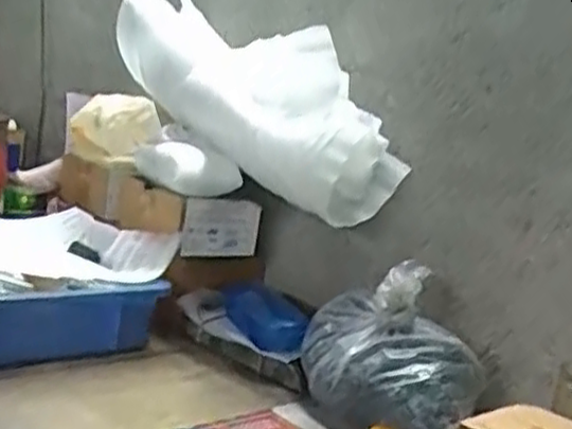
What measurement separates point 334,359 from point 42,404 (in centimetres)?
26.7

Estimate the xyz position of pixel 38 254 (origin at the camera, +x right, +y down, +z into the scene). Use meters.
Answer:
(-0.333, 0.054, 1.040)

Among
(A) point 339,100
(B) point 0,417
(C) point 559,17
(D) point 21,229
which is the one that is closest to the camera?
(B) point 0,417

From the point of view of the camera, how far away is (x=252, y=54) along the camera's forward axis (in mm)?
847

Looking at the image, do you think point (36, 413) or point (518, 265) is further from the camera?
point (518, 265)

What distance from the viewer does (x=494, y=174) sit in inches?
30.40

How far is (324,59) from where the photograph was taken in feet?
2.597

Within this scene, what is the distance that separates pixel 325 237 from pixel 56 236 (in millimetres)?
359

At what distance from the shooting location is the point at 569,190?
0.711 meters

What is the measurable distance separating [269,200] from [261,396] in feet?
0.831

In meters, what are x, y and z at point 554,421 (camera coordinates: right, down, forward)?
(0.132, 0.101, 0.385)

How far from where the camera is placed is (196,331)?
2.950 ft

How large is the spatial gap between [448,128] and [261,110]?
7.73 inches

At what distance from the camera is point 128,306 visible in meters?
0.835

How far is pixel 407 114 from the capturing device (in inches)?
32.94

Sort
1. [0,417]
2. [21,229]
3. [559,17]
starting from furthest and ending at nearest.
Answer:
[21,229] > [559,17] > [0,417]

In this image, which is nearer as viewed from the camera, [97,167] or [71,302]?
[71,302]

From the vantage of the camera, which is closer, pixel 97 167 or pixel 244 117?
pixel 244 117

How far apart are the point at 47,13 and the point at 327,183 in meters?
0.819

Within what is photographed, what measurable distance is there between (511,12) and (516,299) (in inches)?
10.82

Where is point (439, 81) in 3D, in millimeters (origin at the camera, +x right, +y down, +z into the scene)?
(156, -136, 805)

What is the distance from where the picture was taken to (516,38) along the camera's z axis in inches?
29.56

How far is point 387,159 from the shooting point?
0.811 m
